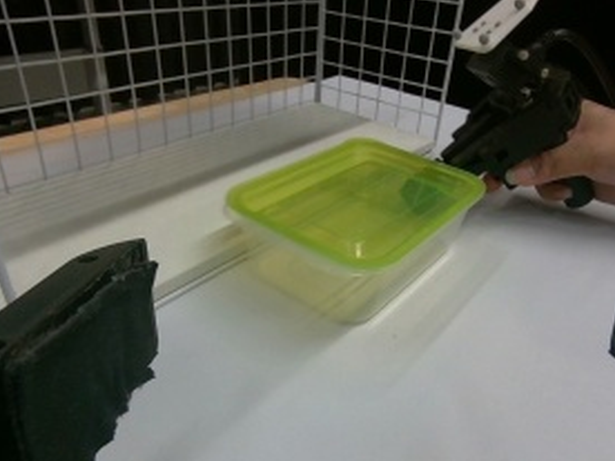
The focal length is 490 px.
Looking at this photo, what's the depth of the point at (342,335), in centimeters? 25.9 centimeters
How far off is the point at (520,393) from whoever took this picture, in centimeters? 22.8 centimeters
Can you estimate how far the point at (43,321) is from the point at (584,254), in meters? 0.365 meters
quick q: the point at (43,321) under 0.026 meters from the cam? No
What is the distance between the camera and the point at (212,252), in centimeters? 29.5 centimeters
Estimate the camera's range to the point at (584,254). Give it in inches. 13.4 inches
